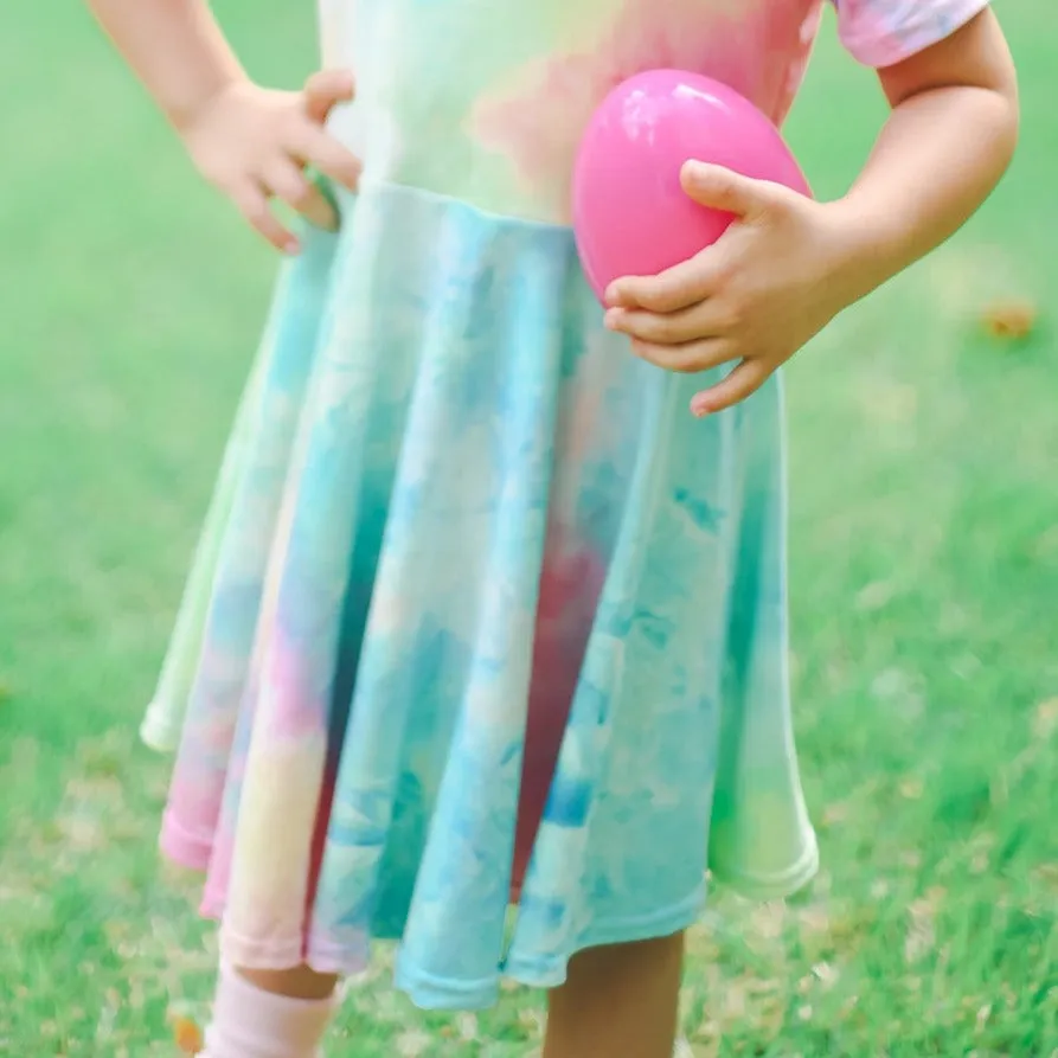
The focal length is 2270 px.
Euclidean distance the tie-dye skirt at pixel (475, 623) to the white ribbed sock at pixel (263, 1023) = 24.7 cm
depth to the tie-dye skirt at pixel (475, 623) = 94.2 cm
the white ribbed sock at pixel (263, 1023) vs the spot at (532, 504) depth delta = 15.7 cm
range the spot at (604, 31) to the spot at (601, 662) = 25.1 cm
